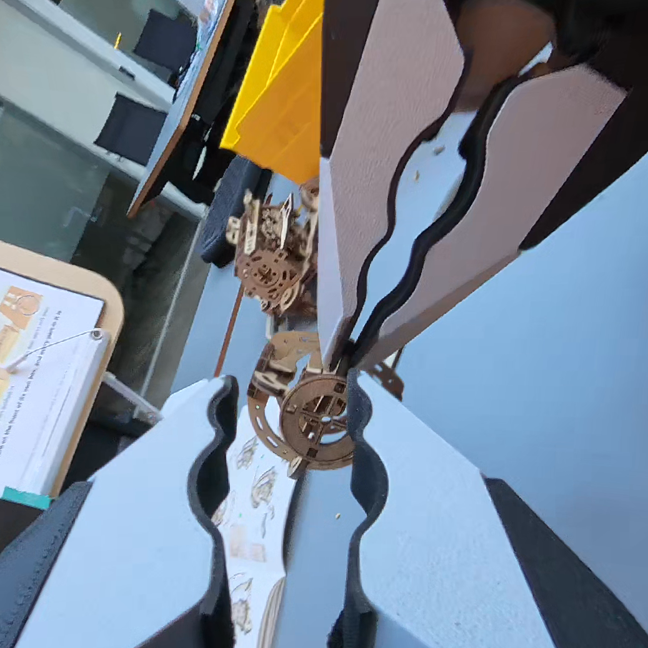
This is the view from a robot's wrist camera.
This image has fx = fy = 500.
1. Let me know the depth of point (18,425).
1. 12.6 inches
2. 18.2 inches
2
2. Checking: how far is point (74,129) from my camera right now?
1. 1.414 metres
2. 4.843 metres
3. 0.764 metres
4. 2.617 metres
2
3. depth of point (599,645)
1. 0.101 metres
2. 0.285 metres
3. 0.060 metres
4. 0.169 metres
3
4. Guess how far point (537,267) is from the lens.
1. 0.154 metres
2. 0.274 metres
2
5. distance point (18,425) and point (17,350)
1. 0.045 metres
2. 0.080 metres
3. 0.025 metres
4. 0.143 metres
2
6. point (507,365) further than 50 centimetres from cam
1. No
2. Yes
1
